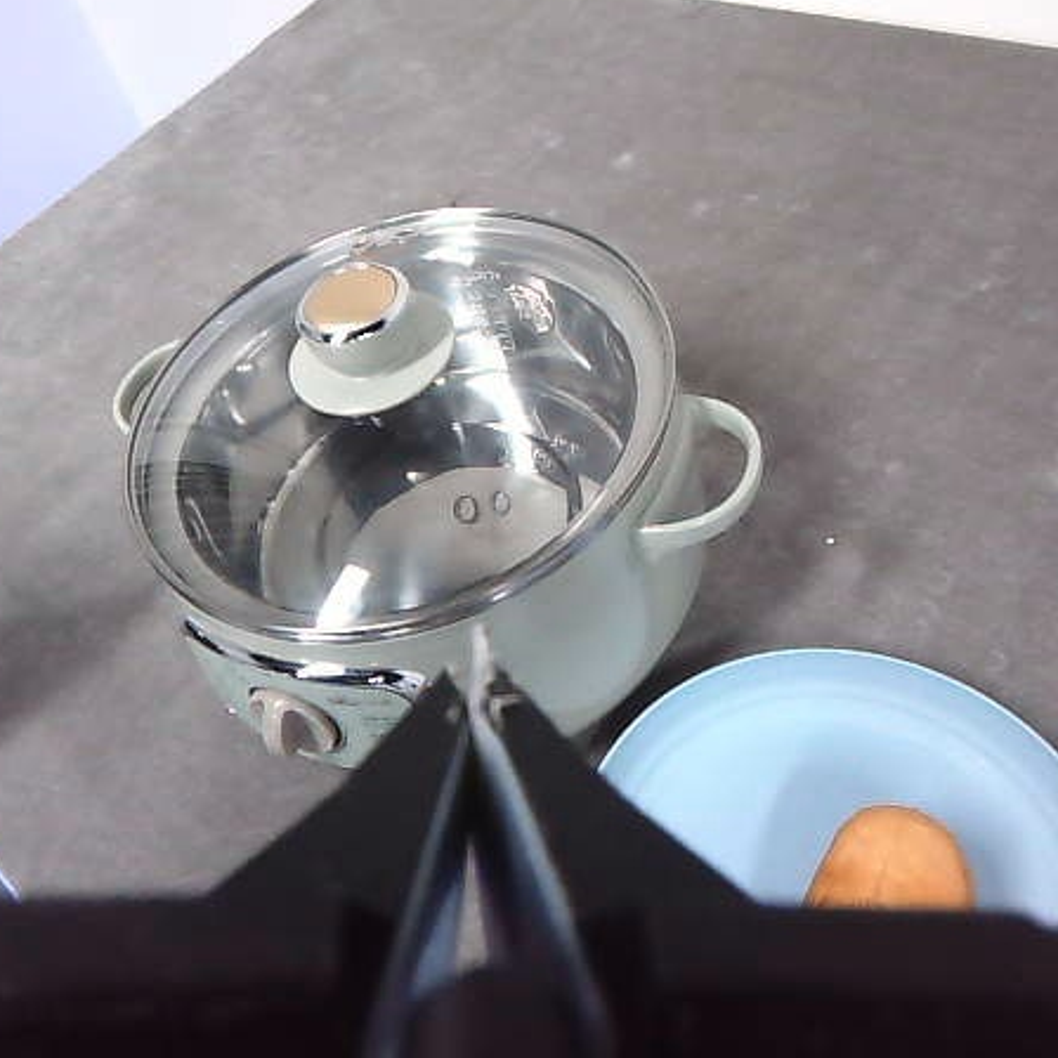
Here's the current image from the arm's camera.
Query: Let me know the depth of the blue plate. (in m)
Result: Approx. 0.449 m.
Query: Before the grasp: does the lid fit within a 0.12 m grip aperture?
Result: No.
Query: Please report the distance between the lens and the lid. (in m)
Result: Approx. 0.530 m.
